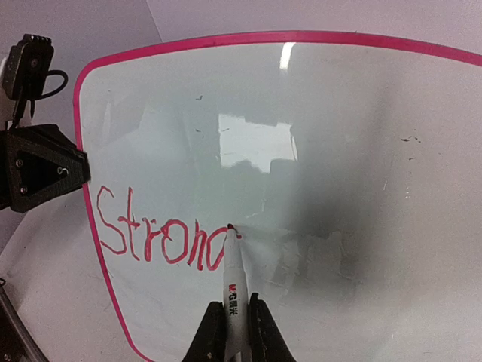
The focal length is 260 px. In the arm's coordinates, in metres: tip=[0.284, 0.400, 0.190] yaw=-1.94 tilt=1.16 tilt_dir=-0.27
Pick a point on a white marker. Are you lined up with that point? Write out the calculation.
White marker: pixel (235, 292)
Spot straight below the gripper: (276, 339)
Gap right in the image ≈ -0.003 m
Gap up in the image ≈ 0.007 m
Image right, in the arm's axes = (cos(yaw), sin(yaw)) = (cos(-1.94), sin(-1.94)) = (-0.361, -0.933)
Image up, in the arm's axes = (-sin(yaw), cos(yaw)) = (0.933, -0.361)
Move = gap right × image right + gap up × image up = -0.003 × (-0.361, -0.933) + 0.007 × (0.933, -0.361) = (0.008, 0.000) m
Goal = tip + move = (0.284, 0.400) + (0.008, 0.000) = (0.292, 0.400) m
Distance to move = √(0.008² + 0.000²) = 0.008 m
Lined up (within 0.02 m)? 0.008 < 0.02, so yes
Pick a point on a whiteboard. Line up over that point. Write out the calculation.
Whiteboard: pixel (332, 143)
Spot straight below the gripper: (276, 339)
Gap right in the image ≈ 0.048 m
Gap up in the image ≈ 0.068 m
Image right, in the arm's axes = (cos(yaw), sin(yaw)) = (cos(-1.94), sin(-1.94)) = (-0.361, -0.933)
Image up, in the arm's axes = (-sin(yaw), cos(yaw)) = (0.933, -0.361)
Move = gap right × image right + gap up × image up = 0.048 × (-0.361, -0.933) + 0.068 × (0.933, -0.361) = (0.046, -0.069) m
Goal = tip + move = (0.284, 0.400) + (0.046, -0.069) = (0.330, 0.331) m
Distance to move = √(0.046² + (-0.069)²) = 0.083 m
Lined up already (within 0.02 m)? 0.083 ≥ 0.02, so no
